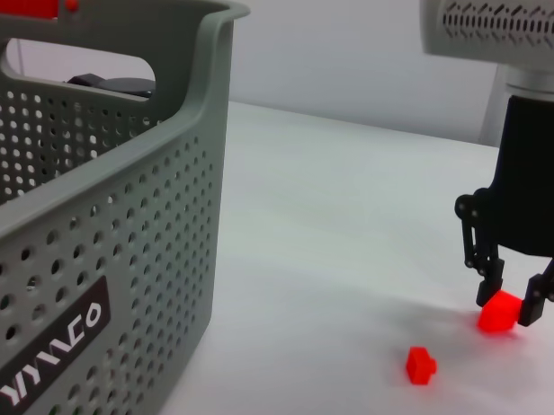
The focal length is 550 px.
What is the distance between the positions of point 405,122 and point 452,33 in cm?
54.0

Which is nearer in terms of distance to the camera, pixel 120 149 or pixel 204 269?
pixel 120 149

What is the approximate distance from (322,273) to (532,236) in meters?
0.157

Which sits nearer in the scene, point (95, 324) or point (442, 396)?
point (95, 324)

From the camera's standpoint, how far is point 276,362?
32.6cm

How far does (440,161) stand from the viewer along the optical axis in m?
0.671

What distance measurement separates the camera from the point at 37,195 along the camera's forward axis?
0.147 meters

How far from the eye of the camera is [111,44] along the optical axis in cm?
32.6

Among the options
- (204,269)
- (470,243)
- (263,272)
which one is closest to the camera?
(204,269)

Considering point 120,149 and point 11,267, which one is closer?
point 11,267

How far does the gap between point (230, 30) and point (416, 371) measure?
0.697ft

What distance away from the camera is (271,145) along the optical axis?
674 mm

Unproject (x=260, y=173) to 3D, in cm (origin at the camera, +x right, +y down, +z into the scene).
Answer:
(-1.8, -3.6, 58.8)

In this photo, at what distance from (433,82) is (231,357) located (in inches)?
22.43

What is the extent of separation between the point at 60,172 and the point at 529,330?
1.102ft

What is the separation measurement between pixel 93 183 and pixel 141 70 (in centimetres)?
54.1

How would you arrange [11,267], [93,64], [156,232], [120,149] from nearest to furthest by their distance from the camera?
[11,267], [120,149], [156,232], [93,64]

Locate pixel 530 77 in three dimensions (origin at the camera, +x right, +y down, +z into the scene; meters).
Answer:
(0.124, -0.064, 0.276)

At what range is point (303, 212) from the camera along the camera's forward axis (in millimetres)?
513

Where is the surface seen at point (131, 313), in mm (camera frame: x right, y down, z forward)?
(-57, 42, 216)

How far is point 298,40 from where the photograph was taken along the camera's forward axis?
785 mm

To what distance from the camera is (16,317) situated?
0.498ft

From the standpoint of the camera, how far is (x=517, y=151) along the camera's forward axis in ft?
0.976
